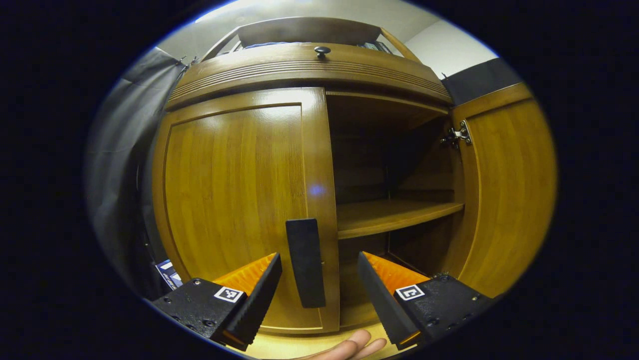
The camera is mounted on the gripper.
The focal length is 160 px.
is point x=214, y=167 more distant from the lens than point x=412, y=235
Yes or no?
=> No.
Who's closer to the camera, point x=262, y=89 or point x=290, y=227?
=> Point x=290, y=227.
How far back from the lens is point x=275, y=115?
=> Approximately 0.168 m.
